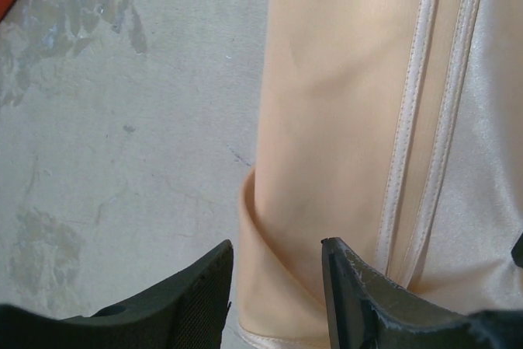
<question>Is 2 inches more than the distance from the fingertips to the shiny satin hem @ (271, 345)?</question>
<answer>no</answer>
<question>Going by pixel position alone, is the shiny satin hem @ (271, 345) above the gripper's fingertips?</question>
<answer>no</answer>
